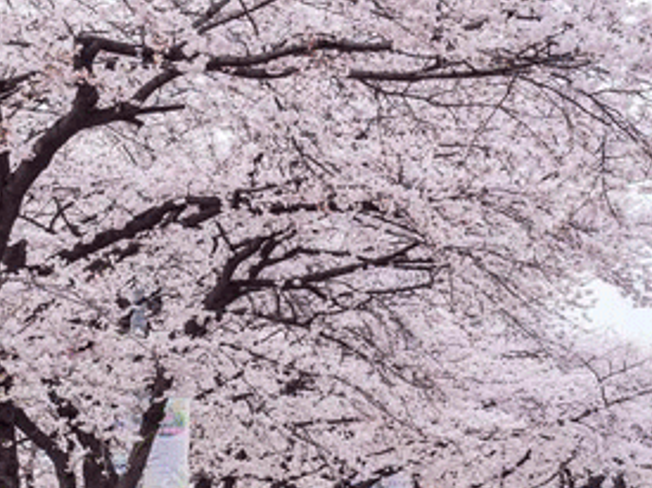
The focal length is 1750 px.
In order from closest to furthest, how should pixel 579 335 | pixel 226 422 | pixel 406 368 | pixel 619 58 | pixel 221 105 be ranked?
pixel 619 58 < pixel 221 105 < pixel 406 368 < pixel 226 422 < pixel 579 335

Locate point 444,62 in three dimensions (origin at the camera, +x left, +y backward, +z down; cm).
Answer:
(-82, -1206, -125)

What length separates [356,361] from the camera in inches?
1074

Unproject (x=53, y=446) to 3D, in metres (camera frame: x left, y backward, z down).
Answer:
(3.86, -25.54, 2.89)

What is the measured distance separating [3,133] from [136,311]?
8.74 metres

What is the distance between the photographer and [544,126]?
50.9 feet

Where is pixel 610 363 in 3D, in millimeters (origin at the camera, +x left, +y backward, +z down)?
(-7925, -48416, 3352)

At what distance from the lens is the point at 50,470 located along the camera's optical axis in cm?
4505

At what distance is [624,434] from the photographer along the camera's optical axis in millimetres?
49201

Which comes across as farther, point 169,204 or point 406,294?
point 406,294

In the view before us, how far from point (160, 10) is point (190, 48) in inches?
96.3

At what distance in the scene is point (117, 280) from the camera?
22.5 m

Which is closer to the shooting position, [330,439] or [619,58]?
[619,58]

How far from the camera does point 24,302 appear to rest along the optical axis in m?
20.0

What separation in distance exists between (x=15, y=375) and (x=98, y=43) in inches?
261

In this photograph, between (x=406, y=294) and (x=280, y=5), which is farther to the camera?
(x=406, y=294)

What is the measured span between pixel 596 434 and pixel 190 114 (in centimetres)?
2954

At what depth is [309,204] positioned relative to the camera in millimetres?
17248

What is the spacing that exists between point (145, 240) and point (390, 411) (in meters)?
6.35

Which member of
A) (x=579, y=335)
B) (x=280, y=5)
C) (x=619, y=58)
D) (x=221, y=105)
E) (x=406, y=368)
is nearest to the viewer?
(x=619, y=58)

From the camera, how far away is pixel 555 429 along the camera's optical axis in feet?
146

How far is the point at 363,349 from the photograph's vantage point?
1019 inches

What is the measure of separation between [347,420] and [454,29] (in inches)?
816
